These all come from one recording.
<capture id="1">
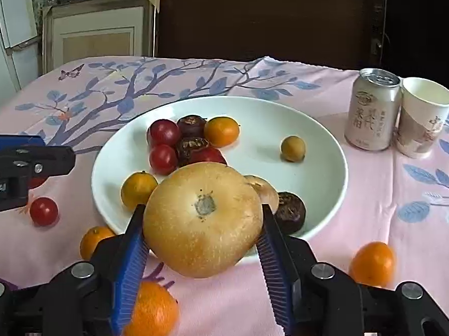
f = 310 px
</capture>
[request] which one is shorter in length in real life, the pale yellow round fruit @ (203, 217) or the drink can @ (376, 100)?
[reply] The pale yellow round fruit
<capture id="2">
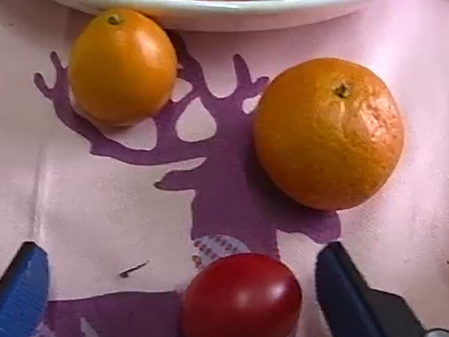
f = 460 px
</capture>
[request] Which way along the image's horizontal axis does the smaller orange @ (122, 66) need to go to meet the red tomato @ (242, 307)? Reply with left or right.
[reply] Right
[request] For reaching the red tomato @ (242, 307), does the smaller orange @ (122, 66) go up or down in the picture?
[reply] Down
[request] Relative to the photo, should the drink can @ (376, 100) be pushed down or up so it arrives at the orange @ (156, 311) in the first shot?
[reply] Down
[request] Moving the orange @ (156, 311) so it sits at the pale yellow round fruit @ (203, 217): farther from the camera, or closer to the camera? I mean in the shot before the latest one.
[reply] Closer
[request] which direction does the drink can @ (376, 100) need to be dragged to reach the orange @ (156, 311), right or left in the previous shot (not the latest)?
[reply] Left
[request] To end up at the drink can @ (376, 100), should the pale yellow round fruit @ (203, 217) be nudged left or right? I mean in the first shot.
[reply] Right
